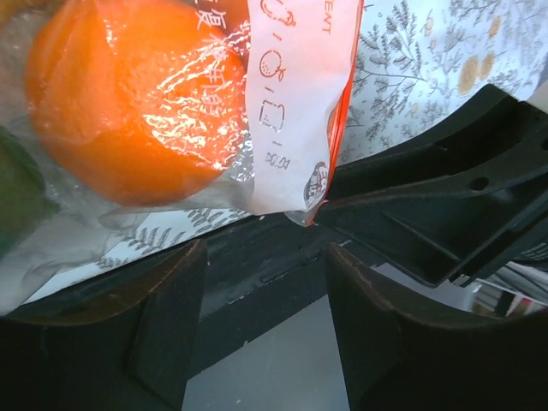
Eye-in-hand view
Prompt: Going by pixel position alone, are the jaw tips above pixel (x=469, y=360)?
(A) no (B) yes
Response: (B)

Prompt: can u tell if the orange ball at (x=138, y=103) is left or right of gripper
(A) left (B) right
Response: (A)

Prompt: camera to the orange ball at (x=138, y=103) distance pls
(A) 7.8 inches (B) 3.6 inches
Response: (B)

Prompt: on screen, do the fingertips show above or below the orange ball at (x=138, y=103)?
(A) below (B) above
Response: (A)

